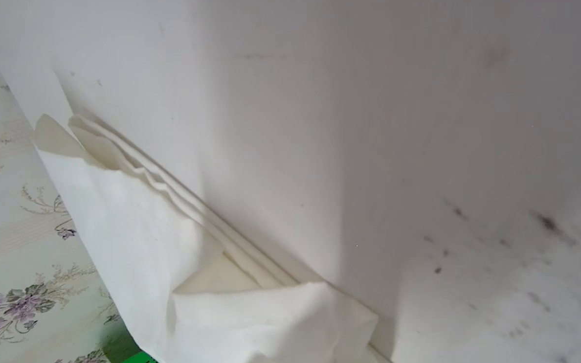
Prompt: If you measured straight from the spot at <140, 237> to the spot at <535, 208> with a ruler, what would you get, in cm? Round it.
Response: About 21 cm, straight-line.

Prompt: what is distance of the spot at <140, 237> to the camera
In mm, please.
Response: I'd estimate 214 mm.

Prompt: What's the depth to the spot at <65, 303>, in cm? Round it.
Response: 60 cm.

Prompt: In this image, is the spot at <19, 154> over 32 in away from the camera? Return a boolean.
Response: false

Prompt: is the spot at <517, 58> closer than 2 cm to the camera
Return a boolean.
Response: false

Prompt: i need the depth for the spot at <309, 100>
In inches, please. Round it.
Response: It's 3 in away.

